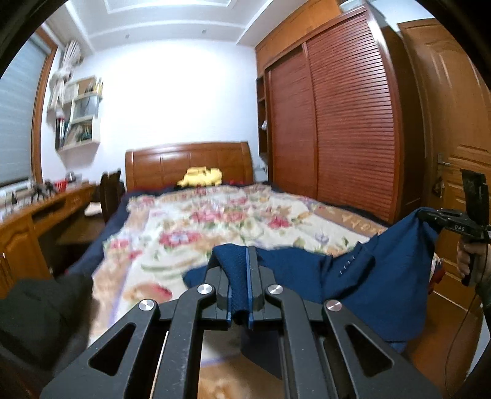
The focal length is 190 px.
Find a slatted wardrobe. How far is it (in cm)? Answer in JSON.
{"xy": [337, 129], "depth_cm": 103.7}
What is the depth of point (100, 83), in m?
1.285
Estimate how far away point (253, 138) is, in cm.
215.2
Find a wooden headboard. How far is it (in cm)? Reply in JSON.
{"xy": [187, 162], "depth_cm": 187.1}
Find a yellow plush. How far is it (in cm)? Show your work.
Pixel: (201, 176)
Edge pixels: (182, 177), (222, 175)
Size in pixels = √((222 − 182)² + (177 − 175)²) = 40 px
True size ≈ 37.9 cm
Depth = focal length × true size / size in pixels = 190 × 37.9 / 40 = 180.0 cm
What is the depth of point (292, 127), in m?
1.480
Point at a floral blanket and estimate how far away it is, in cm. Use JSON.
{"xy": [214, 221], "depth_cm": 104.4}
